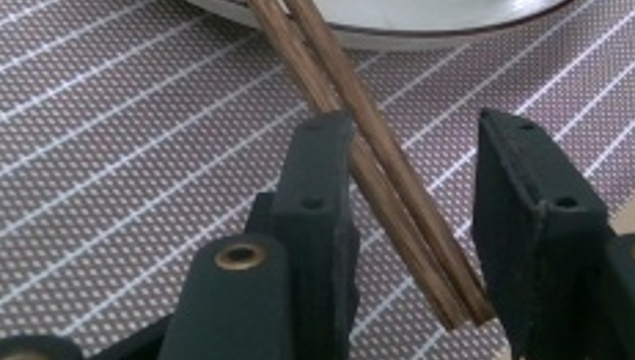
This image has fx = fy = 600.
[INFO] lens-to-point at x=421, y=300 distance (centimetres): 14
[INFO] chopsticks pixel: x=325, y=53
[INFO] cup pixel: Cup not visible.
